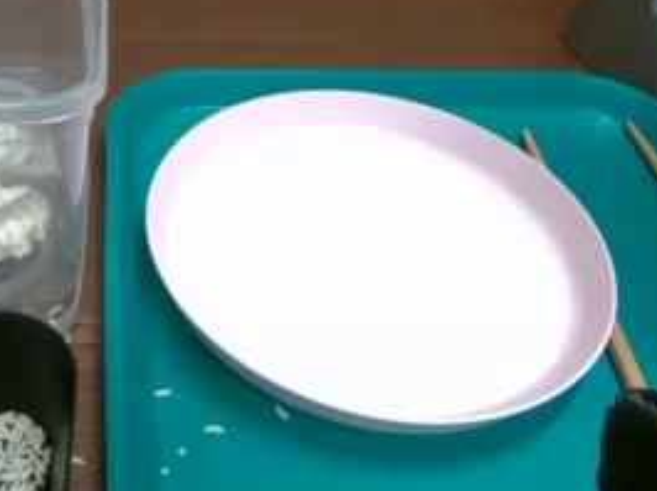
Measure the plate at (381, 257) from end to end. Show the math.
Actual size ≈ 18.1 cm
Endpoints: (149, 205), (611, 320)
Size in pixels = √((611 − 149)² + (320 − 205)²) = 476 px
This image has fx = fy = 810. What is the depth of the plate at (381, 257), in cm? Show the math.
Depth = focal length × actual size / size in pixels = 810 × 18.1 / 476 = 30.8 cm
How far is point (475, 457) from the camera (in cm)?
26.7
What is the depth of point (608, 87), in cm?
43.8
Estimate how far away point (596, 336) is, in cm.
29.3
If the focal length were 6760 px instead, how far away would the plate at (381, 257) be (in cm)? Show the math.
Depth = focal length × actual size / size in pixels = 6760 × 18.1 / 476 = 257.1 cm
